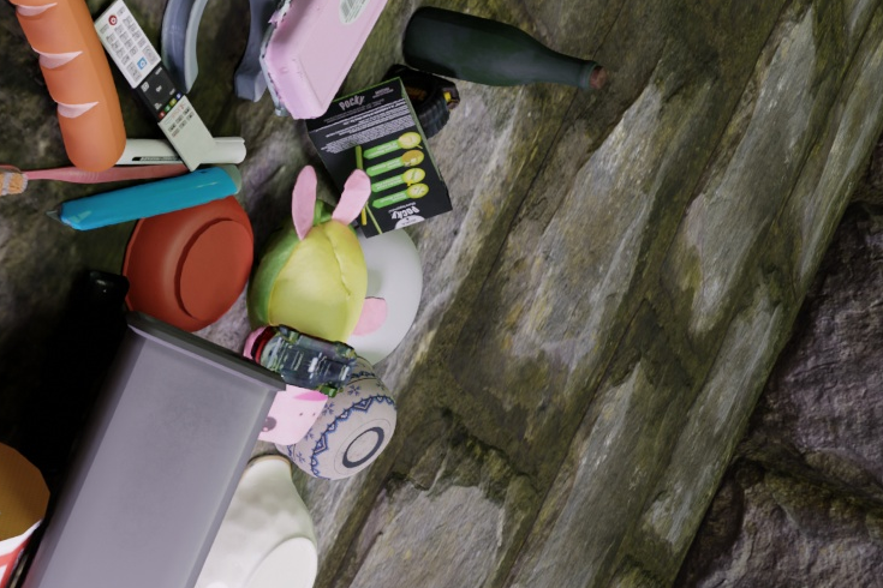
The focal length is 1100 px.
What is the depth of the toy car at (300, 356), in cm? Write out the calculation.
Edges: (249, 346), (351, 377)
Real size across the view ≈ 7.9 cm
Size in the image = √((351 - 249)² + (377 - 346)²) = 107 px
Distance from the camera = focal length · real size / size in the image = 1100 · 7.9 / 107 = 81.2 cm
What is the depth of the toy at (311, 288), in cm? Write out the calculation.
Edges: (360, 169), (258, 440)
Real size across the view ≈ 23.2 cm
Size in the image = √((360 - 258)² + (440 - 169)²) = 290 px
Distance from the camera = focal length · real size / size in the image = 1100 · 23.2 / 290 = 88.0 cm
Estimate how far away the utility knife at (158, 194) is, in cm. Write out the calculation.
Edges: (60, 221), (240, 178)
Real size across the view ≈ 12.5 cm
Size in the image = √((240 - 60)² + (221 - 178)²) = 185 px
Distance from the camera = focal length · real size / size in the image = 1100 · 12.5 / 185 = 74.3 cm
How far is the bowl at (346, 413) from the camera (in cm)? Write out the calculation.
Edges: (383, 382), (305, 473)
Real size across the view ≈ 10.7 cm
Size in the image = √((383 - 305)² + (473 - 382)²) = 120 px
Distance from the camera = focal length · real size / size in the image = 1100 · 10.7 / 120 = 98.1 cm
